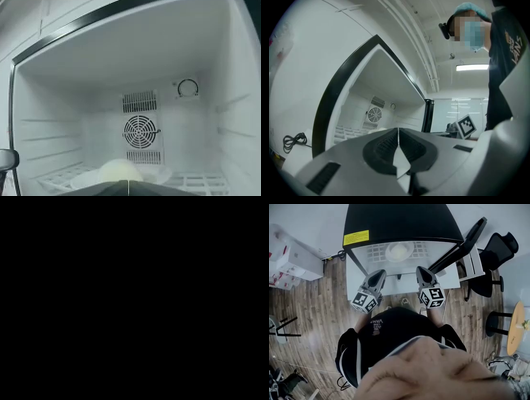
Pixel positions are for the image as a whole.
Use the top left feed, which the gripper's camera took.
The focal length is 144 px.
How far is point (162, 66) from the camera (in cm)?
28.2
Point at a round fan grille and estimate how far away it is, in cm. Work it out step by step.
Location: (141, 132)
Opposite edges: (128, 120), (152, 144)
Size in the image = √((152 − 128)² + (144 − 120)²) = 34 px
Real size ≈ 8.1 cm
Distance from the camera = focal length × real size ÷ size in the image = 144 × 8.1 ÷ 34 = 34.3 cm
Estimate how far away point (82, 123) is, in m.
0.404
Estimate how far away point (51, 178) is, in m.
0.270
